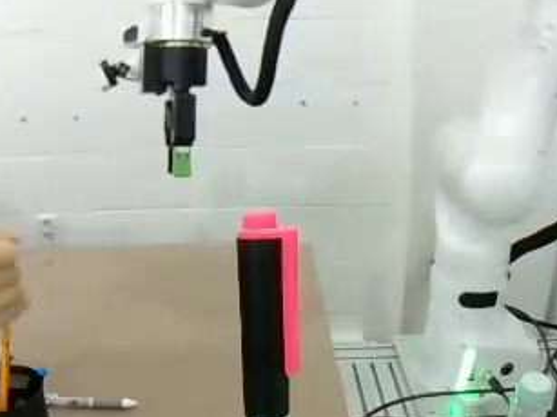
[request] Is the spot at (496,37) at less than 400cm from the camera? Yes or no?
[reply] Yes
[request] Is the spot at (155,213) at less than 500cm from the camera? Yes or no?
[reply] Yes
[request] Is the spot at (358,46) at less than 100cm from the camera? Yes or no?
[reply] No
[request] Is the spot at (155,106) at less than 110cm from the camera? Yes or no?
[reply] No
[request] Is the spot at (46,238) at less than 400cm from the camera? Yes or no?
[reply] Yes
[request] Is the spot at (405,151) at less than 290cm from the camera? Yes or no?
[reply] Yes
